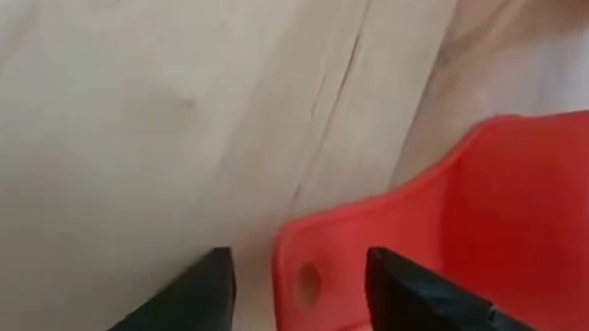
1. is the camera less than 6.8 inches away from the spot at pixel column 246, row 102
Yes
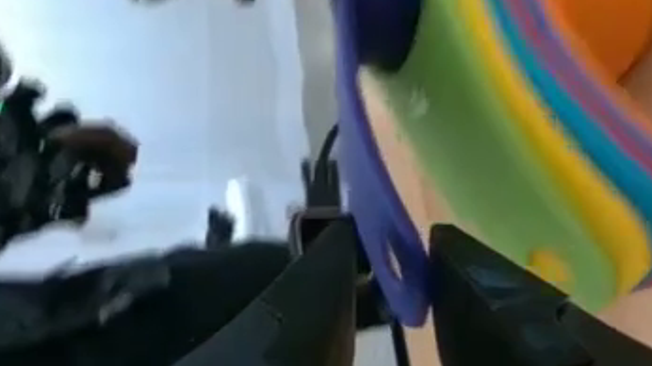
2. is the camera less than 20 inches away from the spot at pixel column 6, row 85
No
